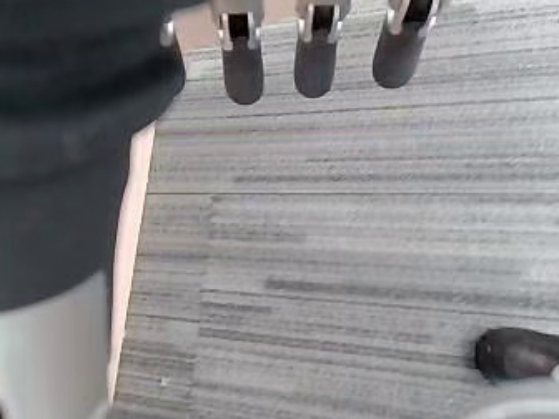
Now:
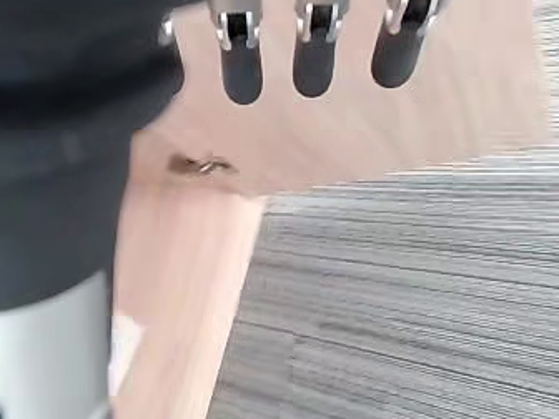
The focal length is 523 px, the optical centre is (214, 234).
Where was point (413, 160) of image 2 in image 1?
hidden
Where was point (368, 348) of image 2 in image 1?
[286, 189]
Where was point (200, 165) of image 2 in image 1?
hidden
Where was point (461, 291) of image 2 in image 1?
[366, 121]
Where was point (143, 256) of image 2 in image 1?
hidden
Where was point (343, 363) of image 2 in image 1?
[264, 207]
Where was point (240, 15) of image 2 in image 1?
on the gripper
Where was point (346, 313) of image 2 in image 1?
[262, 161]
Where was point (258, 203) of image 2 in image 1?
hidden
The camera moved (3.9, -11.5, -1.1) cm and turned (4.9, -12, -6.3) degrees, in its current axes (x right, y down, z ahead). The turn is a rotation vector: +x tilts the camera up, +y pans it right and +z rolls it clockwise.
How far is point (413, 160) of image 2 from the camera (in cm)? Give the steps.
In image 1: hidden, so can't triangulate
Estimated depth ≈ 60.5 cm
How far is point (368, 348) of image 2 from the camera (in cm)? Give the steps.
In image 1: (286, 189)
Lens distortion: small
With the camera's turn undone = (286, 189) rotated by (-4.9, 12, 6.3) degrees = (404, 248)
Shift in y = 248 − 348 = -100 px
Pixels from centre = 248 − 234 = 14 px
Depth = (focal length × move down − pixels from centre × move ahead) ÷ shift = (523 × (-11.5) − 14 × (-1.1)) ÷ (-100) = (-6014.5 − (-15.4)) ÷ (-100) = -5999.1 ÷ (-100) = 60.0 cm
